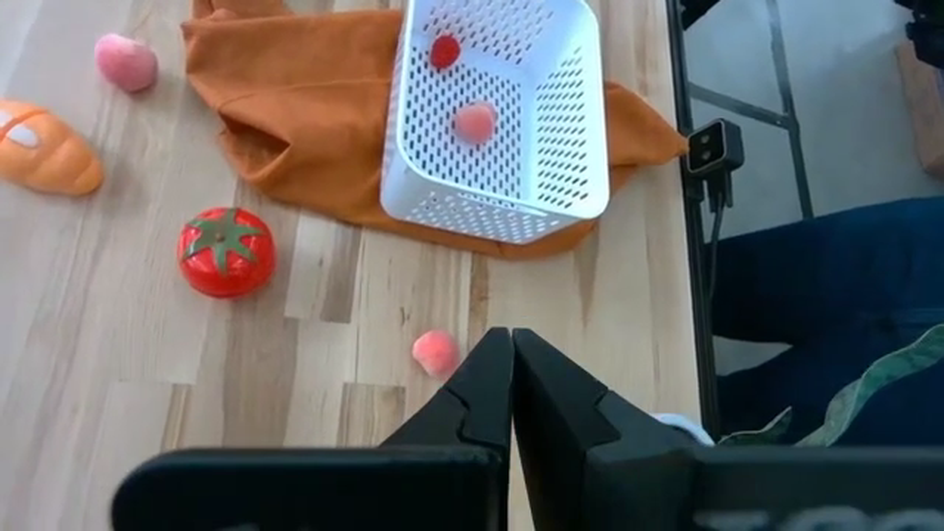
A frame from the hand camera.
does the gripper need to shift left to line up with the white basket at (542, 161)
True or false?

false

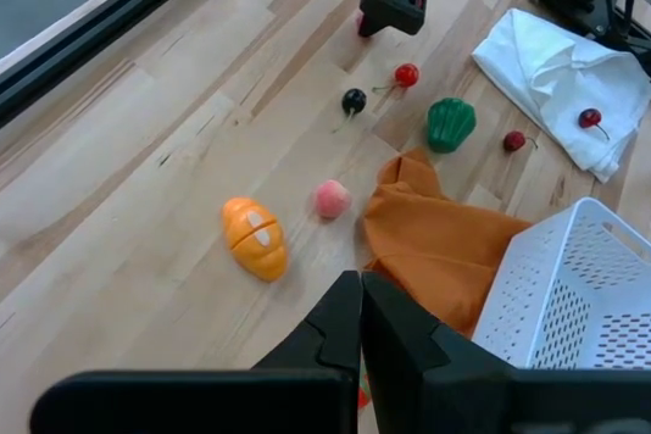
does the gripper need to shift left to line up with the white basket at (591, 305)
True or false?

false

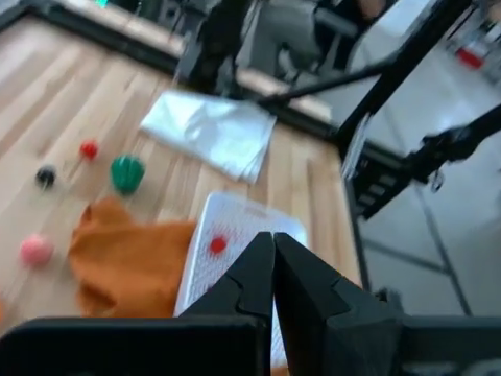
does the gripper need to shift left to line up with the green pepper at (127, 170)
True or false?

true

